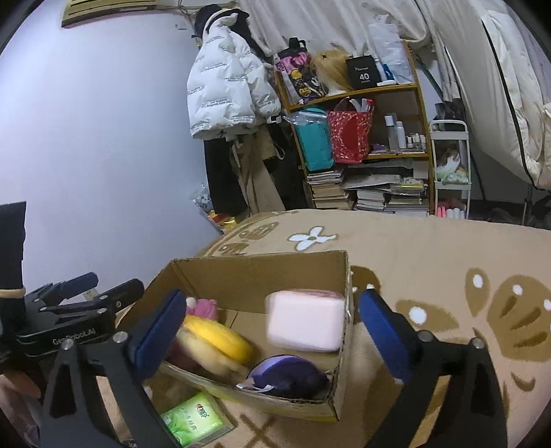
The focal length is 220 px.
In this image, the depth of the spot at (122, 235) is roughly 97.1 cm.
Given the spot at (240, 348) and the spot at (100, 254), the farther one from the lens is the spot at (100, 254).
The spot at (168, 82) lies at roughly 105.4 cm from the camera.
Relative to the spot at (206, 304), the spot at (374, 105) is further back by 61.5 cm.
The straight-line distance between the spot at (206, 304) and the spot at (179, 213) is 107.6 cm.
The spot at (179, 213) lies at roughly 122.3 cm from the camera.
